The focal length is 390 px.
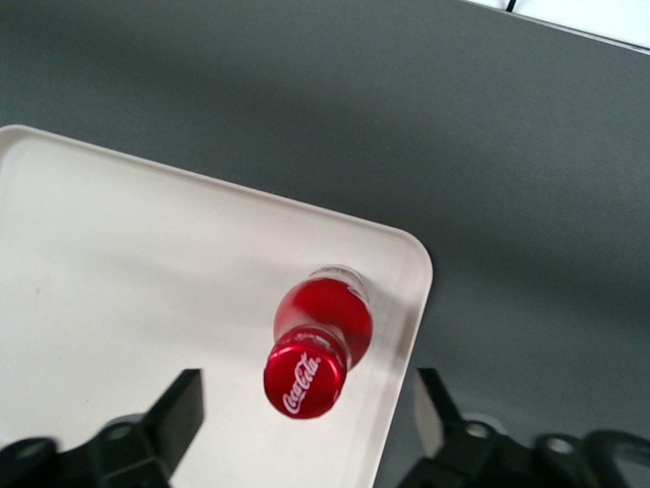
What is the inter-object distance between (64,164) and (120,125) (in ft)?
0.190

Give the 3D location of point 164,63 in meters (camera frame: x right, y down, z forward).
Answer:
(-0.136, -0.149, 0.320)

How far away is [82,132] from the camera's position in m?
0.324

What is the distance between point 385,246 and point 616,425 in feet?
0.769

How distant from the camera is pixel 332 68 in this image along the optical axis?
0.316m

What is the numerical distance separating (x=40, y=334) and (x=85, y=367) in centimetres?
4.8

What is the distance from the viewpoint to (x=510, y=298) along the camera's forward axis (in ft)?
1.029

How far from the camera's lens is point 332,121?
318 mm

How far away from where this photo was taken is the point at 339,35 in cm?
31.5

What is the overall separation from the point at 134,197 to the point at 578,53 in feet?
1.244

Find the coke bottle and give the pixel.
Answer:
(323, 317)

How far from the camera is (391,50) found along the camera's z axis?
1.031 feet

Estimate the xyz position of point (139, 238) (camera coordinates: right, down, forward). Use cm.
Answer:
(-15.7, -0.5, 32.3)

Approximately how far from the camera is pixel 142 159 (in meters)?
0.322

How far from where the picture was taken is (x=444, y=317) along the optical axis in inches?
12.42

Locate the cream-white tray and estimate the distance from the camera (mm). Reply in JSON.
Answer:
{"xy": [122, 264], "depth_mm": 323}
